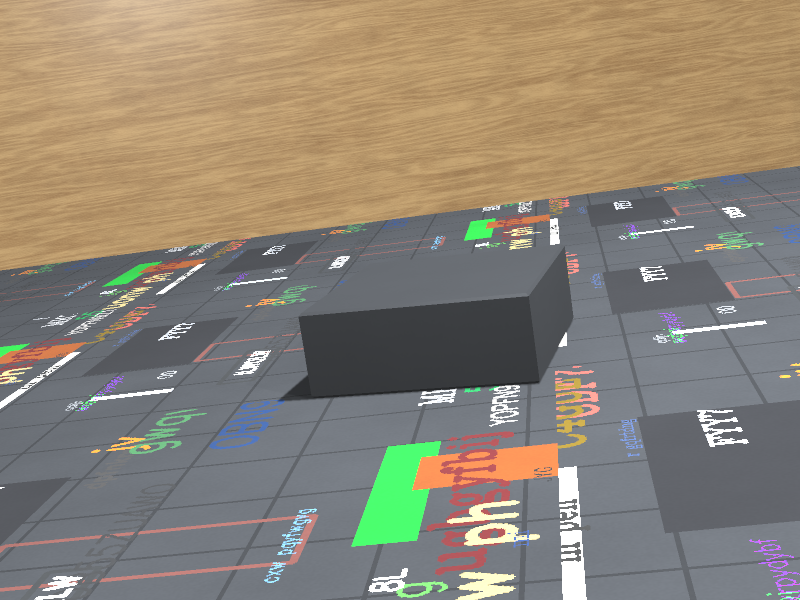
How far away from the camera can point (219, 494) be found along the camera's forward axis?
29.4 centimetres

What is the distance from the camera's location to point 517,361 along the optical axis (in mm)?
346

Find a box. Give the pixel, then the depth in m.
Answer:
[439,323], 0.349 m

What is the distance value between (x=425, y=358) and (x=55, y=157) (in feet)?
7.421

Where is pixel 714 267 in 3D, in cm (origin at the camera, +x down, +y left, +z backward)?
(-1.2, -11.5, -46.2)

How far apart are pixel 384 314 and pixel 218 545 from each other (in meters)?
0.107

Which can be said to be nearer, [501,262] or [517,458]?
[517,458]

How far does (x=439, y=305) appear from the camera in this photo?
34.8cm

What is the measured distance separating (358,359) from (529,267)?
0.197 ft

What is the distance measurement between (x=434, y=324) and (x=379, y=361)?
20 mm

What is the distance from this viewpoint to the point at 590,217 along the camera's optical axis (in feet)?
2.039

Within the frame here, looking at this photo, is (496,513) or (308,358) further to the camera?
(308,358)

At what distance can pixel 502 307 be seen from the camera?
34.3cm

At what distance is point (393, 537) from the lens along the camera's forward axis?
0.829ft

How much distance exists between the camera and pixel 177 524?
27.9 cm

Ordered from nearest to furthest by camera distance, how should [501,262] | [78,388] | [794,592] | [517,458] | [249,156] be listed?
[794,592]
[517,458]
[501,262]
[78,388]
[249,156]

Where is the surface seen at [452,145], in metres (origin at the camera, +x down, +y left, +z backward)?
(-0.328, -0.111, -2.676)

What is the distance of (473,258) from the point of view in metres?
0.406
